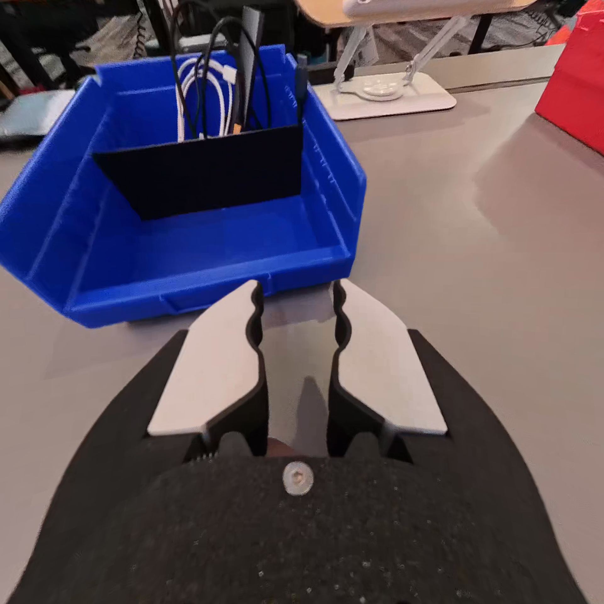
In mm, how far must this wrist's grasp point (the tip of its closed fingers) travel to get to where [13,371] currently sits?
243

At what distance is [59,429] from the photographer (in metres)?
0.176

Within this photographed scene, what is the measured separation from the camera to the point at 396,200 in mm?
296

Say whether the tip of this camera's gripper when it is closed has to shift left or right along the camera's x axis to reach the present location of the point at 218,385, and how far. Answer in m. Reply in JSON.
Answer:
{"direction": "left", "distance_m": 0.022}

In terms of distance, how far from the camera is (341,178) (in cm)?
17.7

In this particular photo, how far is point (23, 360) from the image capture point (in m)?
0.205

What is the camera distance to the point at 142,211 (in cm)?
27.8

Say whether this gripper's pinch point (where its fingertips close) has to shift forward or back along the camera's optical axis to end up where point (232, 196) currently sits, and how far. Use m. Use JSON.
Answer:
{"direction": "forward", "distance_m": 0.142}

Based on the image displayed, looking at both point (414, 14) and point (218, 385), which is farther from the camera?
point (414, 14)

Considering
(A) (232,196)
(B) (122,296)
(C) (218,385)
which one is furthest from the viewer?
(A) (232,196)

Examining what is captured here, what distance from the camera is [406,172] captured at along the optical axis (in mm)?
326

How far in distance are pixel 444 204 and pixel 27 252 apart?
363mm

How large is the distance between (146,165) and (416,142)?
1.144ft

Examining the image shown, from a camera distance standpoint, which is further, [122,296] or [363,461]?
[122,296]

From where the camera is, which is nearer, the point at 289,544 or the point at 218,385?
the point at 289,544

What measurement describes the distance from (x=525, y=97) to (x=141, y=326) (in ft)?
2.183

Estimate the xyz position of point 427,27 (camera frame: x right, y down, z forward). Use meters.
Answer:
(1.476, -3.233, 2.984)

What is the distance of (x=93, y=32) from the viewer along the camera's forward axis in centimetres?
198.0

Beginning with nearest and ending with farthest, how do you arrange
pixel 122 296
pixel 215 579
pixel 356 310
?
pixel 215 579, pixel 356 310, pixel 122 296

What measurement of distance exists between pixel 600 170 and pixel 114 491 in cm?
52.0

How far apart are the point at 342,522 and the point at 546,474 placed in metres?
0.189

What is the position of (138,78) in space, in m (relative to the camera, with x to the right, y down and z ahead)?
(-0.187, -0.256, 0.290)

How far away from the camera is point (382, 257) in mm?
250

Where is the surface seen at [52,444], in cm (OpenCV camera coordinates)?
(-16.9, 9.6, 17.1)

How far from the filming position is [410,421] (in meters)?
0.063

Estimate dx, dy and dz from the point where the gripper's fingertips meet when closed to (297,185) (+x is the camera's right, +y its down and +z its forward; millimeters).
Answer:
(-4, -123, 148)

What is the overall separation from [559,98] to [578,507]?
50.1 cm
